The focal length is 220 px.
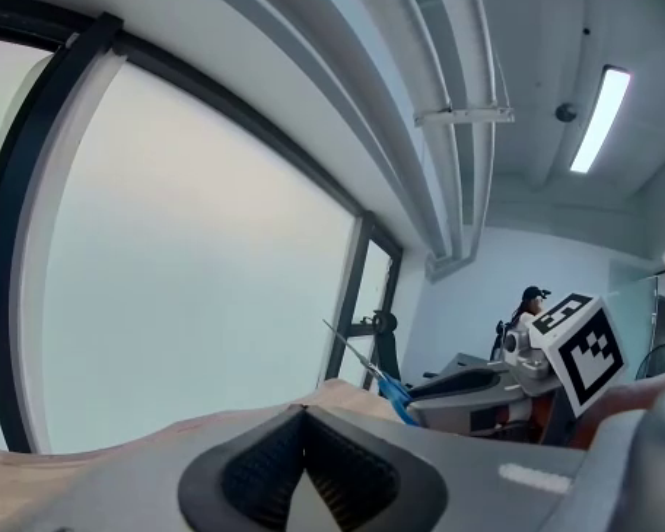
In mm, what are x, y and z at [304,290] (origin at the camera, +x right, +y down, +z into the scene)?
(-160, 140, 1240)

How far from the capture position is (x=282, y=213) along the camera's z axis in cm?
104.6

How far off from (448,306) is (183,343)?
3.041 metres

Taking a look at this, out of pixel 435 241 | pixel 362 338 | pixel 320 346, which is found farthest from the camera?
pixel 435 241

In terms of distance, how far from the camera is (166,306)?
619mm

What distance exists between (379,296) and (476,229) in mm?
1107

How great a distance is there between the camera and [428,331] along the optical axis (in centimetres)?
286.8

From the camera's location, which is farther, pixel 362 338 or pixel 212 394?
pixel 362 338

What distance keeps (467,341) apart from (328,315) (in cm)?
218.7

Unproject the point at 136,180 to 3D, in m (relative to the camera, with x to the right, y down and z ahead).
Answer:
(-0.584, -0.292, 0.510)

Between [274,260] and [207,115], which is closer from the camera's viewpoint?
[207,115]

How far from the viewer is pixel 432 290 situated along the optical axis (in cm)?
298.8

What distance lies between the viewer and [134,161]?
0.498 metres

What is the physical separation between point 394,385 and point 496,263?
10.635 feet

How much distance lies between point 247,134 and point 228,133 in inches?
3.62

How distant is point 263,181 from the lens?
3.053ft

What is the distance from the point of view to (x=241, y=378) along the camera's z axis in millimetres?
909

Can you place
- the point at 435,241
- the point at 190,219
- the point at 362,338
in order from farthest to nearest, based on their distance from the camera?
the point at 435,241 > the point at 362,338 > the point at 190,219

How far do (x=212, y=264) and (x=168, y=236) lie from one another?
0.640ft

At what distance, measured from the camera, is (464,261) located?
2876mm

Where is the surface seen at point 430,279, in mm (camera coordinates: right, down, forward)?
(1389, 160, 3045)

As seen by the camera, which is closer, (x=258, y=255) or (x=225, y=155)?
(x=225, y=155)

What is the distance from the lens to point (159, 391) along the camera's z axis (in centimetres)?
57.8
